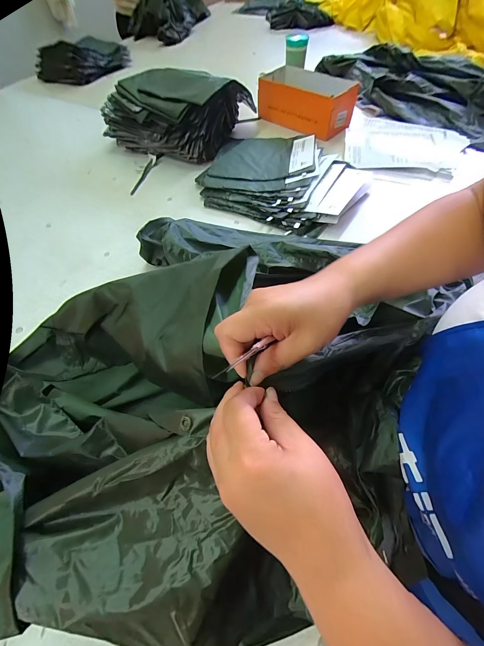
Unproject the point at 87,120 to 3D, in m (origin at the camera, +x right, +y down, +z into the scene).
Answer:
(-0.627, -0.818, 1.091)

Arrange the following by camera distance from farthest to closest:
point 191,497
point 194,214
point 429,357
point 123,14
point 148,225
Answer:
point 123,14
point 194,214
point 148,225
point 191,497
point 429,357

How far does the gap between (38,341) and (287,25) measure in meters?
2.68

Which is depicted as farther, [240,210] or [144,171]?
[144,171]

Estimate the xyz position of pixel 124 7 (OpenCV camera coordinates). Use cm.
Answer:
(-61.0, -163.0, 139.4)

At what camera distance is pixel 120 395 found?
44.2 centimetres

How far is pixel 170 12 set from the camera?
1284 millimetres

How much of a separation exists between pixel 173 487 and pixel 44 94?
176.2 centimetres

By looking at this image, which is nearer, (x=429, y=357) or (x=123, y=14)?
(x=429, y=357)

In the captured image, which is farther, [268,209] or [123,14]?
[123,14]

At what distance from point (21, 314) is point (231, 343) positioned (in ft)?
1.99

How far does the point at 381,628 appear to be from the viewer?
0.439 feet

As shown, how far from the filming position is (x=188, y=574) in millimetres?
239

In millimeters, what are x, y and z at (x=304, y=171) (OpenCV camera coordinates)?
(170, -412, 734)

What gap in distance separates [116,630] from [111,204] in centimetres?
81.5

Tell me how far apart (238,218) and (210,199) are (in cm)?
10.3

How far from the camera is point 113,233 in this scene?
27.07 inches

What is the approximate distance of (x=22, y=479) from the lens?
0.30 metres

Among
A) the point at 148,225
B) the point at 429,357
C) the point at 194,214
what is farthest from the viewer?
the point at 194,214

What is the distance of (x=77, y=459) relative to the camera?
1.063 feet

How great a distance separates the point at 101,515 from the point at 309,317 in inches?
11.59

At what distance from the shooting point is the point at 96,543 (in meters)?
0.27

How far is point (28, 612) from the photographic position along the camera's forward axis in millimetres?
257
